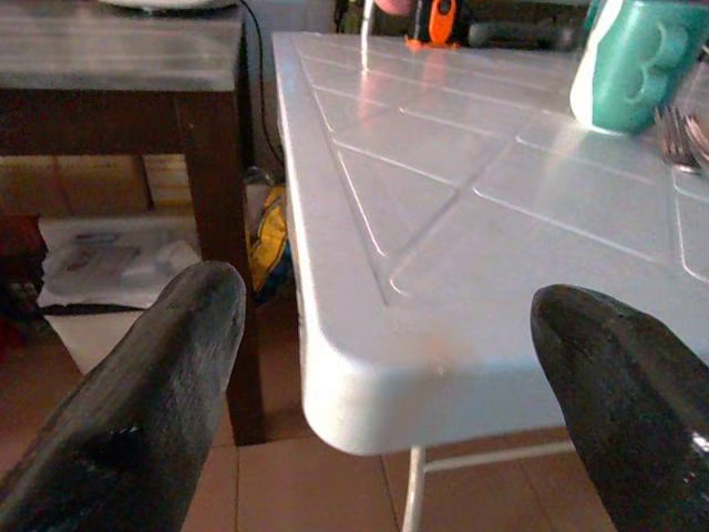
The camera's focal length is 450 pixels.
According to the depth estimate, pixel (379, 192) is 24.8 cm from the camera.
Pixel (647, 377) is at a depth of 6.7 cm.
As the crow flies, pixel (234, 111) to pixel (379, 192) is 30.0 cm.
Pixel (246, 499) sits 80.9 cm from the camera.
